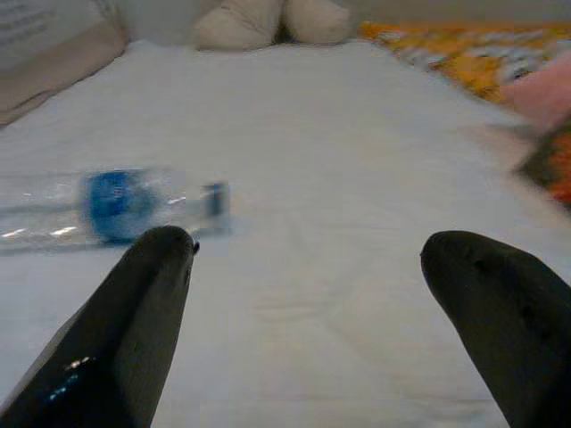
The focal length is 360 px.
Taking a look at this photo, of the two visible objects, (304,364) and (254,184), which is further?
(254,184)

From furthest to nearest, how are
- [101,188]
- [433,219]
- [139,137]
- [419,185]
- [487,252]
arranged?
1. [139,137]
2. [419,185]
3. [433,219]
4. [101,188]
5. [487,252]

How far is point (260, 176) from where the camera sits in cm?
43.3

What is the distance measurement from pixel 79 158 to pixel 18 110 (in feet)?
0.882

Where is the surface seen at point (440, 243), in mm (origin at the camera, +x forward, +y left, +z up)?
(93, -40, -9)

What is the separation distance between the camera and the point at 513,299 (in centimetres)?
6.8

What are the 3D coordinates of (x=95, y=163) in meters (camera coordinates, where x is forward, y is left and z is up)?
(0.463, 0.248, 0.059)

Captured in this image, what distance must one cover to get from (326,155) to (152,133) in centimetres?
27.1

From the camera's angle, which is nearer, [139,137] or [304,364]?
[304,364]

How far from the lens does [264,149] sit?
0.497m

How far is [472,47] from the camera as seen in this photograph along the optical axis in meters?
1.003

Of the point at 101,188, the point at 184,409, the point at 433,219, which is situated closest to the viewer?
the point at 184,409

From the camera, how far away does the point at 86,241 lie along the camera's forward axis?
32.4 centimetres

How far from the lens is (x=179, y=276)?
9.0 cm

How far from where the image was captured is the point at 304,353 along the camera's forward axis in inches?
9.71

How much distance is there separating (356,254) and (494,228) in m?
0.145

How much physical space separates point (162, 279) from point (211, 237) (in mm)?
265

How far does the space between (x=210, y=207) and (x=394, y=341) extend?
195mm

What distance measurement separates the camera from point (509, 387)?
2.83 inches

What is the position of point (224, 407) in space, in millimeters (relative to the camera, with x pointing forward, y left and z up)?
(223, 39, -124)

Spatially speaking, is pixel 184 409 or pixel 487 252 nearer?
pixel 487 252

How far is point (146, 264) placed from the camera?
0.249 feet

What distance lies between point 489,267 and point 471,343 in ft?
0.069
